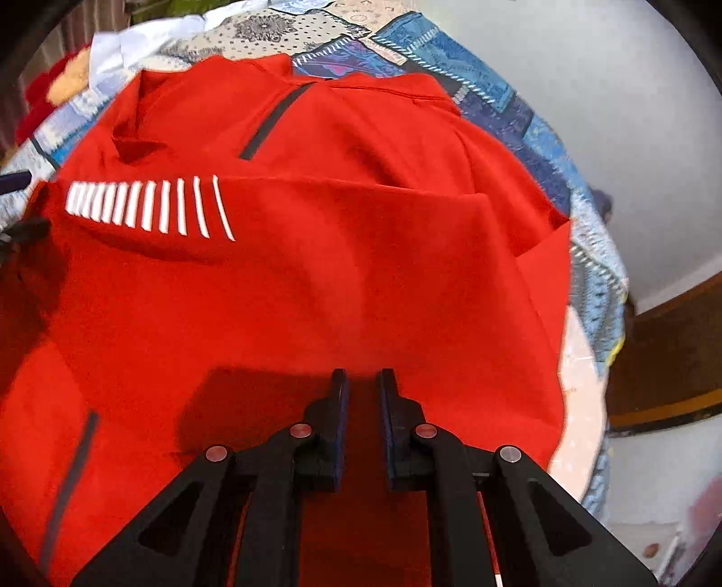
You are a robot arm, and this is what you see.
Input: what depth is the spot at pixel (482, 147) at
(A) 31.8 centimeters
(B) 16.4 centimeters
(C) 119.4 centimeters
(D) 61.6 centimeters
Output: B
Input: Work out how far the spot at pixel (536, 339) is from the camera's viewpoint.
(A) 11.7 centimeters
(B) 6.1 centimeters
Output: A
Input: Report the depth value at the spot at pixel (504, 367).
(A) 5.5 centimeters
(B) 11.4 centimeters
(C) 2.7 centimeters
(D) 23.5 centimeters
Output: B
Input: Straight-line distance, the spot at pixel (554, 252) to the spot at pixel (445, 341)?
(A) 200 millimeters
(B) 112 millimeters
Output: B
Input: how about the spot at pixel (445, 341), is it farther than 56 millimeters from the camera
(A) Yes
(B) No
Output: A
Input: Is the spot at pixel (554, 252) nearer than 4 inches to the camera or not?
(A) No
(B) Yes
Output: A
